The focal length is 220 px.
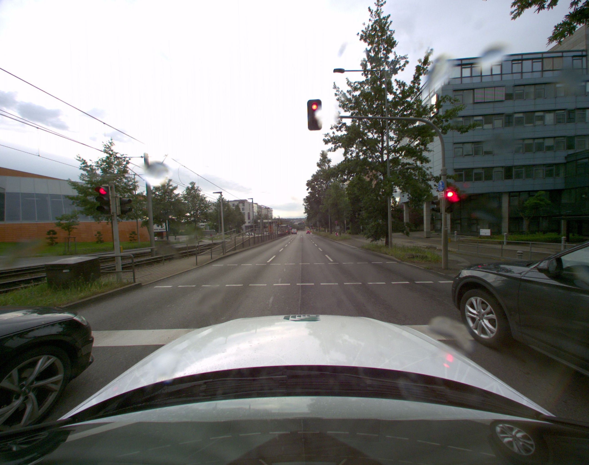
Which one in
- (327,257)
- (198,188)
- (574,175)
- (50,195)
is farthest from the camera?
(198,188)

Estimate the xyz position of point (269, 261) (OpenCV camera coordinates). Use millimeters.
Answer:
(-1516, 1561, 11546)

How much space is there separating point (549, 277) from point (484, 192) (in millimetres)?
37147

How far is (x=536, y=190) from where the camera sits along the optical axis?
95.8ft

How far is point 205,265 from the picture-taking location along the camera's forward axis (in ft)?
34.8

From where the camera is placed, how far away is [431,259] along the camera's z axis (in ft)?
36.4

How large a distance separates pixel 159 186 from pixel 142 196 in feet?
36.5

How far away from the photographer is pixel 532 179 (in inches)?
1130

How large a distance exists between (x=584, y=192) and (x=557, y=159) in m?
6.02

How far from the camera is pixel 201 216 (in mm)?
50048

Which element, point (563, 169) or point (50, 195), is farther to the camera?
point (50, 195)

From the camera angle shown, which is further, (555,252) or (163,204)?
(163,204)

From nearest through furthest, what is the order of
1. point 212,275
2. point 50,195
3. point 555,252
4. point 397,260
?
point 555,252 → point 212,275 → point 397,260 → point 50,195

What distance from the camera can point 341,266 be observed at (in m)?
9.61

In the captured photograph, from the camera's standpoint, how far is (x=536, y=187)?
94.4ft

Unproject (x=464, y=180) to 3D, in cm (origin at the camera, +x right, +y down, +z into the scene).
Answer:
(2196, -658, 2917)

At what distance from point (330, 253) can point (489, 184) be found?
27.7 meters

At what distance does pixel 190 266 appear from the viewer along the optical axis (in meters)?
10.2

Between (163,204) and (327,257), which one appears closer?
(327,257)

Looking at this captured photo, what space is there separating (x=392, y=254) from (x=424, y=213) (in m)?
4.09

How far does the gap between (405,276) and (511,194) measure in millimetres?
35536

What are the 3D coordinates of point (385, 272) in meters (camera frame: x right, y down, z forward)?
(3.12, 1.48, 7.95)

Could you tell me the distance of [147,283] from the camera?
692cm
